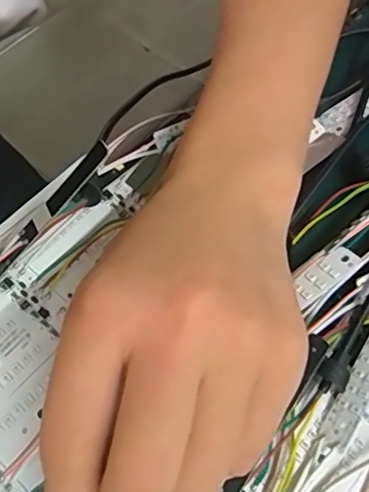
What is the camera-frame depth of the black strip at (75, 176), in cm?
19.6
